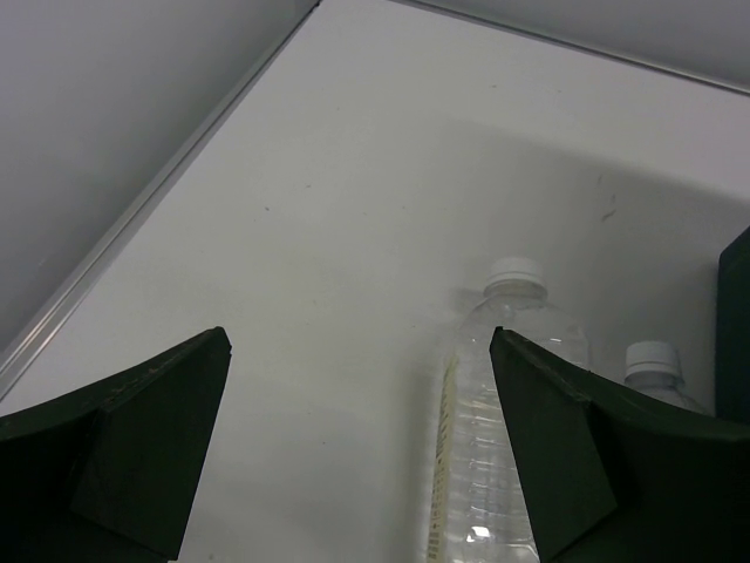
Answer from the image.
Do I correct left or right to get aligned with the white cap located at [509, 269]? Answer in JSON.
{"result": "right"}

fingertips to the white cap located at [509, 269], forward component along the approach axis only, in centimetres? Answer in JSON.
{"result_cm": 10.8}

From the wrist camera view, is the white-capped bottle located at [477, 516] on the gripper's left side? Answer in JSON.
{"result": false}

